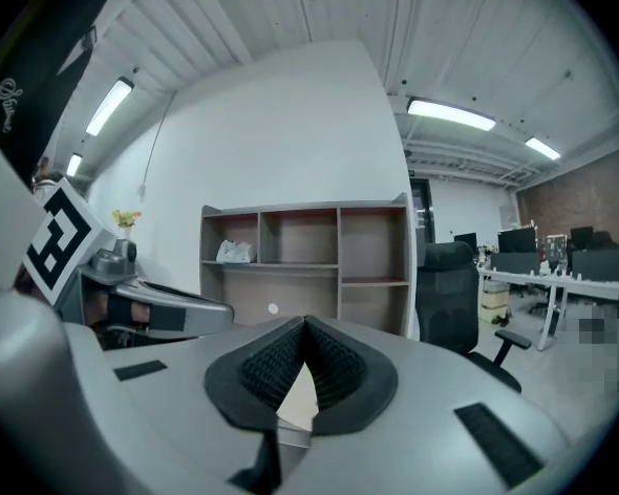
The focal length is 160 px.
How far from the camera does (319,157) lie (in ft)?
2.281

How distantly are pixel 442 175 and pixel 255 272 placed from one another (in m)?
4.326

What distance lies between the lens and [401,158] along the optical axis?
639 mm

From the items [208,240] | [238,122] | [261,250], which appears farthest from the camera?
[238,122]

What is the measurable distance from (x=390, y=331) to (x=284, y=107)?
131.4cm

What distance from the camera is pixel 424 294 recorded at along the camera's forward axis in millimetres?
807

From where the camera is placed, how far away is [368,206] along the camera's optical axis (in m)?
0.534

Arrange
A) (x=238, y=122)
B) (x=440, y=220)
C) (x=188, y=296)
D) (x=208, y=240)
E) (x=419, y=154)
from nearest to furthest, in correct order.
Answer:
(x=188, y=296) → (x=208, y=240) → (x=238, y=122) → (x=419, y=154) → (x=440, y=220)

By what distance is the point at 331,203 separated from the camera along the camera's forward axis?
651mm

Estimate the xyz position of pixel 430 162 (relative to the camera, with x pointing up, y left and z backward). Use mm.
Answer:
(1771, -2580, -2607)

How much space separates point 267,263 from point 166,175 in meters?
1.128

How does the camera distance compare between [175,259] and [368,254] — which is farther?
[175,259]

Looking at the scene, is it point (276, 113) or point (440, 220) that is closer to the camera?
point (276, 113)

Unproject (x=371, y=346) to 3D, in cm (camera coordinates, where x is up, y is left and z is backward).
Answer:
(-4.7, -3.0, -6.6)

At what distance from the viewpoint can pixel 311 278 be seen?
27.33 inches

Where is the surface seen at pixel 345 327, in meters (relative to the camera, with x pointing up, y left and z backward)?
(-0.049, -0.022, -0.090)

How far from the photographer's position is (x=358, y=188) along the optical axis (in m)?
0.667

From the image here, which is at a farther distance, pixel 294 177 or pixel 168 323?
pixel 294 177

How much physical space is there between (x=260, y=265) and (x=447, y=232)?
4.184 metres

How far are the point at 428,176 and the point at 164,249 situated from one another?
15.175 feet

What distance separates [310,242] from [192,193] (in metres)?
0.805

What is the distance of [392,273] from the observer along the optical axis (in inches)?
25.09

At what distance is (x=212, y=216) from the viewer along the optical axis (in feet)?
2.105
